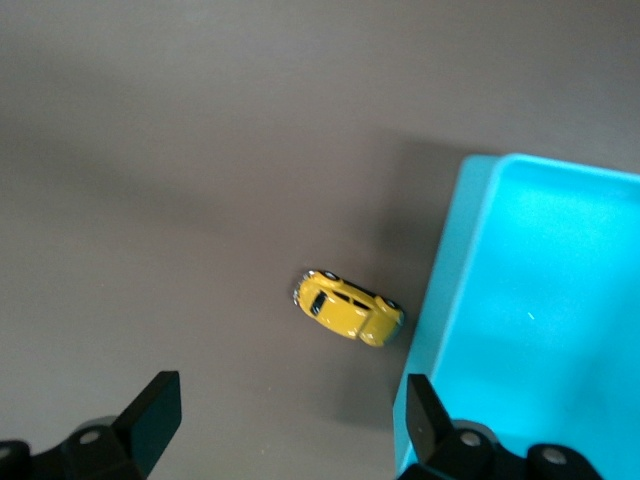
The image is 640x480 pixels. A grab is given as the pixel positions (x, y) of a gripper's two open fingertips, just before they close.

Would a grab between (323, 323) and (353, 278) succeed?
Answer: Yes

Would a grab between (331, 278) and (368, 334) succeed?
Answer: No

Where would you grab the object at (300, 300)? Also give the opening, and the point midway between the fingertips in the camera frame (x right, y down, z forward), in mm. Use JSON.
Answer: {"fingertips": [[335, 335], [366, 276]], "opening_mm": 74, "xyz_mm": [28, 67, 395]}

